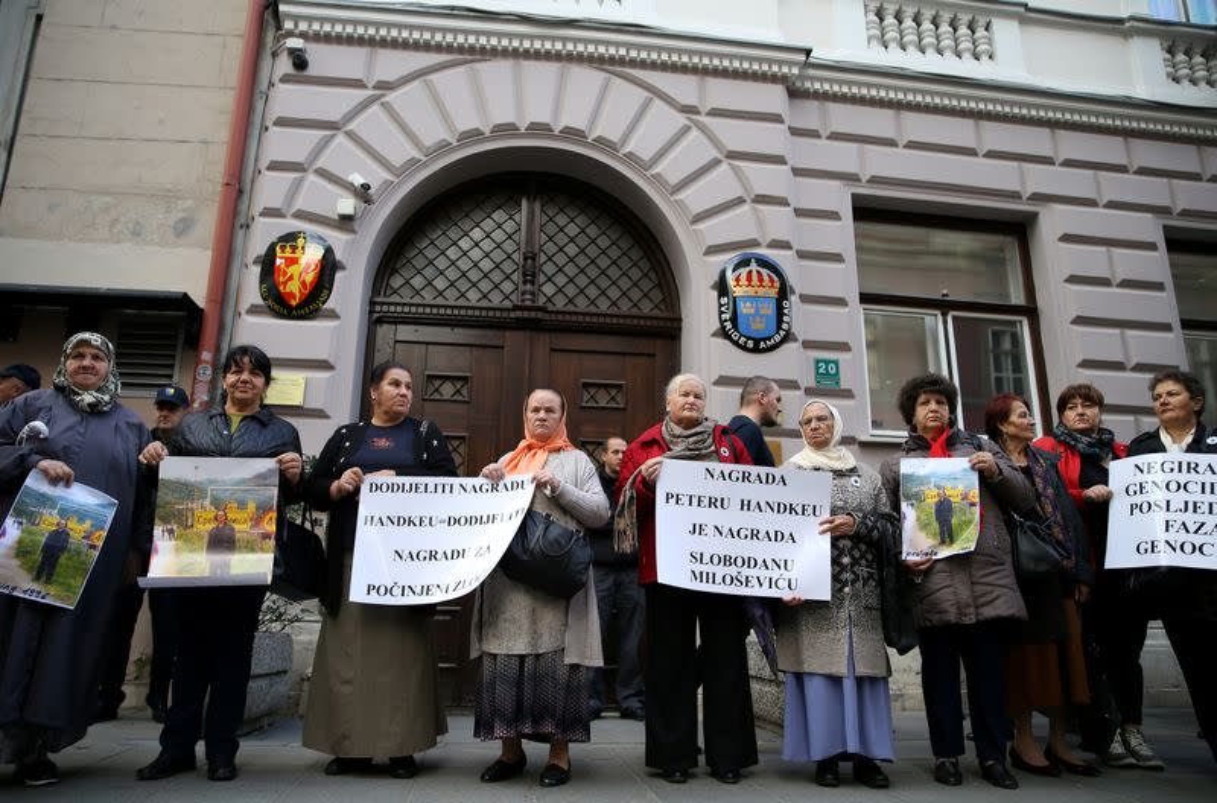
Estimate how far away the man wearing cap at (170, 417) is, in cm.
514.5
